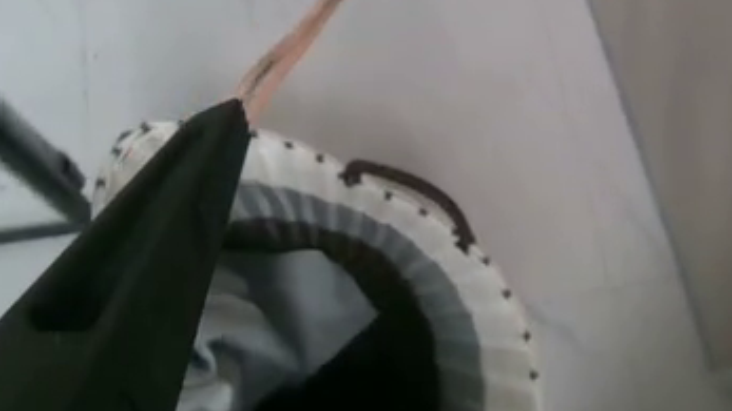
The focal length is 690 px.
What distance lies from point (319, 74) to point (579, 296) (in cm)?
59.3

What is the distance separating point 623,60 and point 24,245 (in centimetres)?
105.8

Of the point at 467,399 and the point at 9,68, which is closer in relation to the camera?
the point at 467,399

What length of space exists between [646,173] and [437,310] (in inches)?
23.12

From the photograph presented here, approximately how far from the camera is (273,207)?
0.898 metres

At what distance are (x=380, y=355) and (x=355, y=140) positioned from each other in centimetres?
35.9

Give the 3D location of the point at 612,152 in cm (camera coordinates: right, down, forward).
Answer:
(46.6, -9.8, 124.4)

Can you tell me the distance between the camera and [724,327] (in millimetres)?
1123

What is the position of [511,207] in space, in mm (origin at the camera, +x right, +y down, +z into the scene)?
(258, 3, 1192)

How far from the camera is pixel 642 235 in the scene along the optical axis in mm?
1213

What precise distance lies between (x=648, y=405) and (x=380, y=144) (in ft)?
2.100

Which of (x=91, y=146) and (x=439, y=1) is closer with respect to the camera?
(x=91, y=146)

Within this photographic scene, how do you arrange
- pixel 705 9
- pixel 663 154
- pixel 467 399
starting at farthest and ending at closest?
pixel 663 154
pixel 705 9
pixel 467 399

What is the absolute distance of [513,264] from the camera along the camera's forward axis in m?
1.169

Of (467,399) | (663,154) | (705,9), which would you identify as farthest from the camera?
(663,154)

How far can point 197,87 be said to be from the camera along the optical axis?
1.156m

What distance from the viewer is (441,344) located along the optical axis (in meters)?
0.928

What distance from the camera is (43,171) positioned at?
1.721ft

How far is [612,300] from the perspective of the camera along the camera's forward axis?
1178 millimetres

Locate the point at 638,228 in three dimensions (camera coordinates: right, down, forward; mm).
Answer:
(500, 44, 1214)

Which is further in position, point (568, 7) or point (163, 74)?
point (568, 7)

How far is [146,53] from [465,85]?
54.6 centimetres

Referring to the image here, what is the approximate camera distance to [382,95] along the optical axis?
3.952 ft
